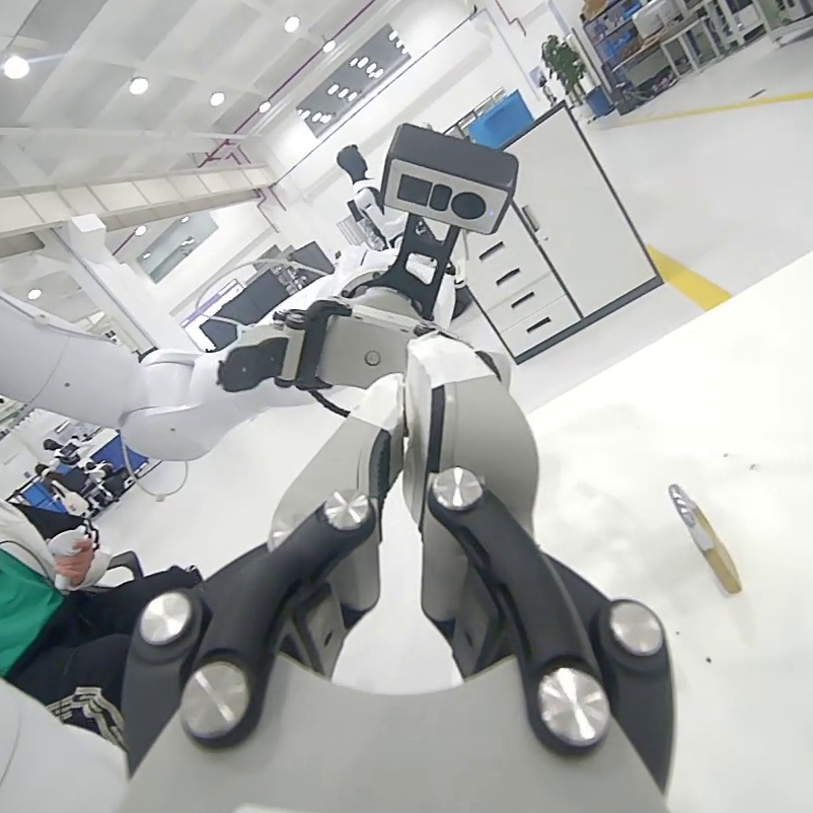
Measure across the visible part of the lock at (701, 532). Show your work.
True size ≈ 6.9 cm
Opposite edges: (672, 485), (739, 592)
Size in pixels = √((739 - 672)² + (592 - 485)²) = 126 px
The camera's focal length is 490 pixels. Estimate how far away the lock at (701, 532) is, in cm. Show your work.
Distance from the camera = focal length · true size / size in pixels = 490 · 6.9 / 126 = 26.8 cm
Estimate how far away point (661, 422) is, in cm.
42.1
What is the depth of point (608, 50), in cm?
534.2
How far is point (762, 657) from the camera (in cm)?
23.2
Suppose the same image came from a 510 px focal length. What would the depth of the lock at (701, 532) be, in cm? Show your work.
Distance from the camera = focal length · true size / size in pixels = 510 · 6.9 / 126 = 27.9 cm
